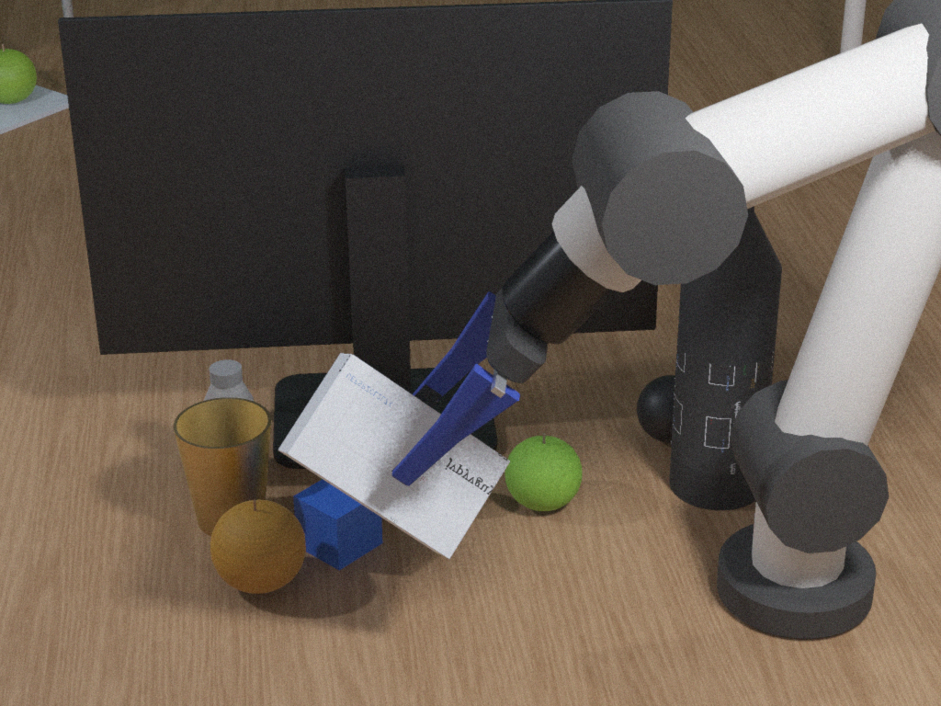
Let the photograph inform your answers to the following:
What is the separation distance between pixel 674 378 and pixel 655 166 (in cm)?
56.4

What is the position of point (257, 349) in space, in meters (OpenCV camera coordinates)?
(-0.230, -0.003, 1.910)

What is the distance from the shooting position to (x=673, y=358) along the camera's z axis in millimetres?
1886

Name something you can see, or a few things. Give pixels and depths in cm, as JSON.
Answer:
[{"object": "cube", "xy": [336, 525], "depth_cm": 153.8}, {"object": "monitor", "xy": [338, 171], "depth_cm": 164.1}]

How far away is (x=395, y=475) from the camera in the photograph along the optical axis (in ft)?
4.441

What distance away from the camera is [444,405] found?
5.860 ft

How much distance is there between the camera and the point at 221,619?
1504 millimetres

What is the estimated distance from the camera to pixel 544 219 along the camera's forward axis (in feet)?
5.519

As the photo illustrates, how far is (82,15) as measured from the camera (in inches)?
113.39

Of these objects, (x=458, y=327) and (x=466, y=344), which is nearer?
(x=466, y=344)

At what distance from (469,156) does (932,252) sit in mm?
478

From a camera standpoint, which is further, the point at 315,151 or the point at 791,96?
the point at 315,151

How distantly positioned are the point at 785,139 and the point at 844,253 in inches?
6.71

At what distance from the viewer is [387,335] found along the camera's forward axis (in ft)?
5.578

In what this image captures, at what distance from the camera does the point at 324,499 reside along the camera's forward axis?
156.2 cm

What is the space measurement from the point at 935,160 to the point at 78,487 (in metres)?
0.855

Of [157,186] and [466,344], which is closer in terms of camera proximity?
[466,344]

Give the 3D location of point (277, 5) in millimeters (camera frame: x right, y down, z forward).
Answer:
(-320, -575, 2918)
